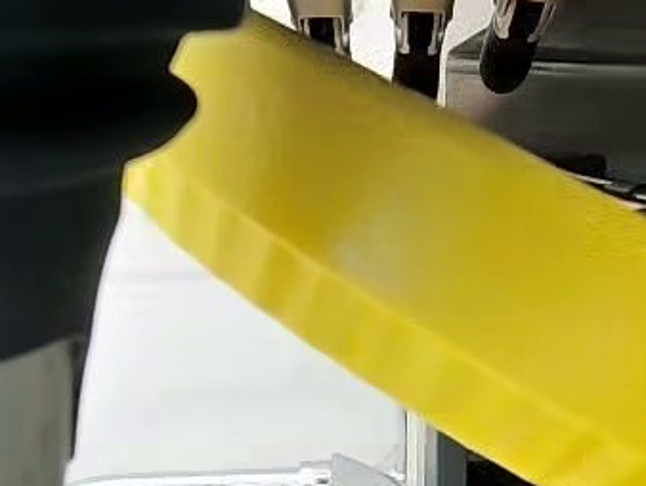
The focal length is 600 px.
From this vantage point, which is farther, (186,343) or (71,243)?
(186,343)

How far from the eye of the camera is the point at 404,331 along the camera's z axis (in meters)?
0.094

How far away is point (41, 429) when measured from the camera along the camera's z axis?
0.068 m

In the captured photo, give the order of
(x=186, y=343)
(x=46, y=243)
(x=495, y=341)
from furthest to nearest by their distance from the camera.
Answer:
(x=186, y=343) → (x=495, y=341) → (x=46, y=243)

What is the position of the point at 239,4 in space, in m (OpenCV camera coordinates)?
(-0.009, -0.027, 0.067)

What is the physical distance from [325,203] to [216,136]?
0.023 meters

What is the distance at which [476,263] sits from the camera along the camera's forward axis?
9.4 centimetres

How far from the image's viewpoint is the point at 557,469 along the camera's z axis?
97 mm

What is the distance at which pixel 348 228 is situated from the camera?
3.76 inches

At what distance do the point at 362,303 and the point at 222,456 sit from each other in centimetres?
49.8

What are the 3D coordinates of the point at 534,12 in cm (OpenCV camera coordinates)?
(4.9, -5.4, 13.4)

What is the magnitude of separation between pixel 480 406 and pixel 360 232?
0.033 m

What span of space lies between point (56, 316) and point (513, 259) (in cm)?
6.4

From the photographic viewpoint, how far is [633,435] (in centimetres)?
9.1

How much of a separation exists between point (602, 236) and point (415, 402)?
4.2 centimetres

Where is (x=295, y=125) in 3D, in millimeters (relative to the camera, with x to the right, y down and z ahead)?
(-5, -20, 100)

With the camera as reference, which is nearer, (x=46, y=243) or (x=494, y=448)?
(x=46, y=243)

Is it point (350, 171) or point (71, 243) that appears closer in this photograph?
point (71, 243)

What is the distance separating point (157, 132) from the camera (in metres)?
0.063

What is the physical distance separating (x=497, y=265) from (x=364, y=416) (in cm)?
47.3

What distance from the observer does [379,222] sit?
95 millimetres

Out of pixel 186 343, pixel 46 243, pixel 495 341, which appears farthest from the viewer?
pixel 186 343

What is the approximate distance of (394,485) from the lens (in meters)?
0.433
